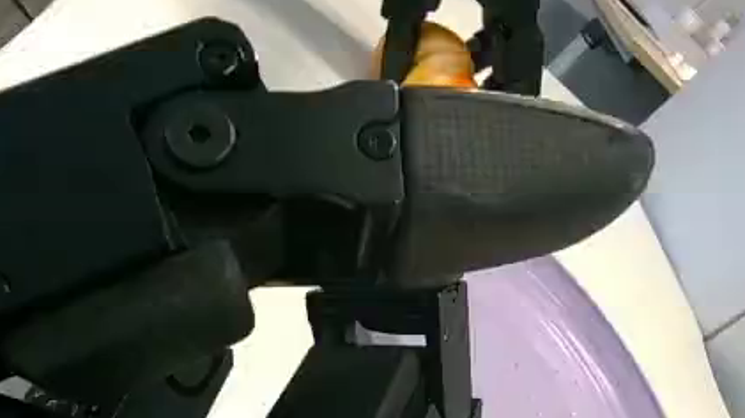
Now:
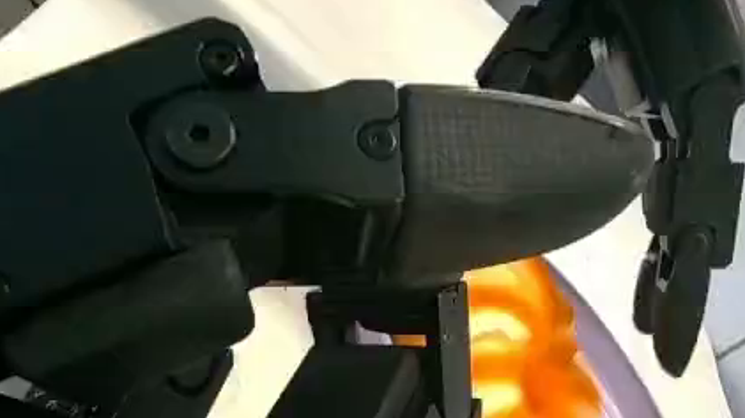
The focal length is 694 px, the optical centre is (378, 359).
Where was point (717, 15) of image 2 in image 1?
moved
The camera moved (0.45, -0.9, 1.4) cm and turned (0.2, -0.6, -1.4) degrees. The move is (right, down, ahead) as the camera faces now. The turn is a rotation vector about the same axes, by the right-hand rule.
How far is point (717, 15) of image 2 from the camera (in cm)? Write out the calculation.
Match in image 1: it moved, so can't triangulate
Estimated depth ≈ 20.9 cm
